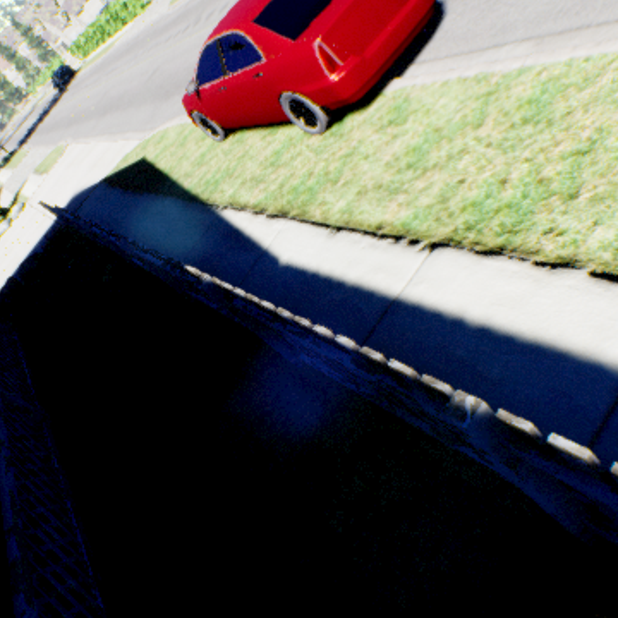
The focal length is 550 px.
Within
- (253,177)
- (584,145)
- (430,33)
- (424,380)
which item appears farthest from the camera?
(253,177)

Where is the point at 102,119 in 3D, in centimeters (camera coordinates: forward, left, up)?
(2137, 858, 787)

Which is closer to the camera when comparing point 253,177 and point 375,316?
point 375,316

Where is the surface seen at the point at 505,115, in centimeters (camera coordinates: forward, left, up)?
(499, -164, 168)

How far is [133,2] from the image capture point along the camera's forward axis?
1450 inches

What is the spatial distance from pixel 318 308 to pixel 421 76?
3085 mm

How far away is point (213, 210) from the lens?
8.01m

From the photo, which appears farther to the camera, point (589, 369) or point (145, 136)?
point (145, 136)

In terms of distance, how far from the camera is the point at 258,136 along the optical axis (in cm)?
852

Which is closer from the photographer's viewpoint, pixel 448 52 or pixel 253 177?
pixel 448 52

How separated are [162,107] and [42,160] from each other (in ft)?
54.3

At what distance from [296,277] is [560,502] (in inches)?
136

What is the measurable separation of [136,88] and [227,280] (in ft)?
55.0

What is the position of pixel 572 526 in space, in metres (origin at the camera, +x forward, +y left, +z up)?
(2.69, -1.14, -0.96)

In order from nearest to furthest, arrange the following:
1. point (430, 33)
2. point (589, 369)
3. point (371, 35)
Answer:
point (589, 369) < point (371, 35) < point (430, 33)

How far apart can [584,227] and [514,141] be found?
1.23 metres

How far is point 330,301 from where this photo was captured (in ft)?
16.5

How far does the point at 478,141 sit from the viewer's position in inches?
198

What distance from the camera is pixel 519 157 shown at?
459cm

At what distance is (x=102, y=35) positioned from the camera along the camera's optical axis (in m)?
45.0

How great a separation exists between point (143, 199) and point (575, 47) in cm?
803

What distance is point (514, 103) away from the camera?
501cm

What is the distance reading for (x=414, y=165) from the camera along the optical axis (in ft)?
17.8
